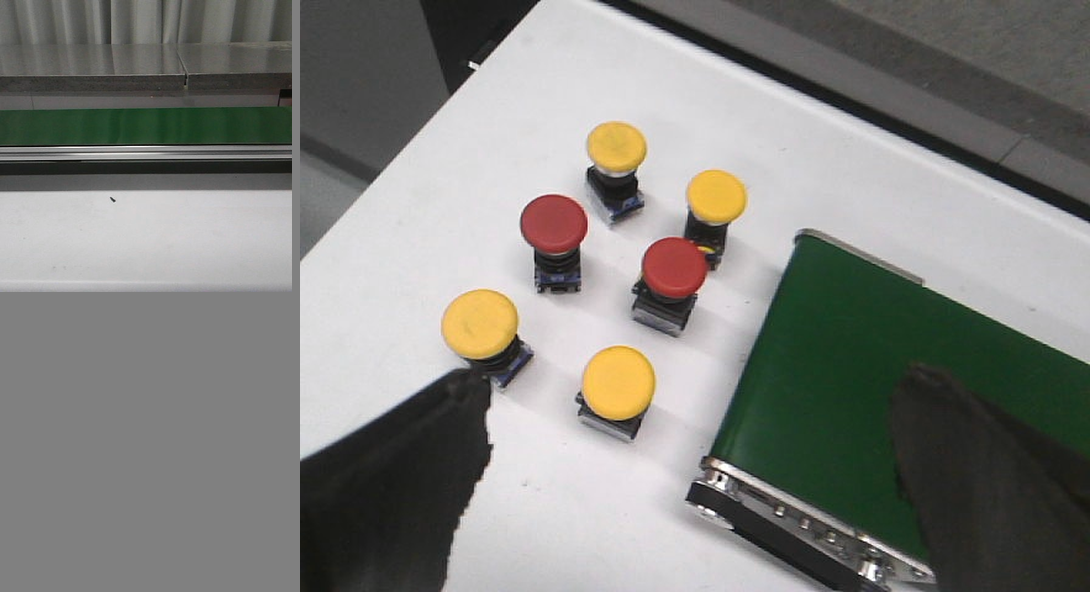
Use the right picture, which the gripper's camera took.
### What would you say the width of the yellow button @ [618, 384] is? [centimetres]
3.8 centimetres

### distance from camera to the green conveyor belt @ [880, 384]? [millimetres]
342 millimetres

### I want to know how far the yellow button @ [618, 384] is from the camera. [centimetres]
31.4 centimetres

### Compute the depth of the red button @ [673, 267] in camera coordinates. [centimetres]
34.9 centimetres

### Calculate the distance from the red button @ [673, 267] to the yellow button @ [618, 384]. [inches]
3.0 inches

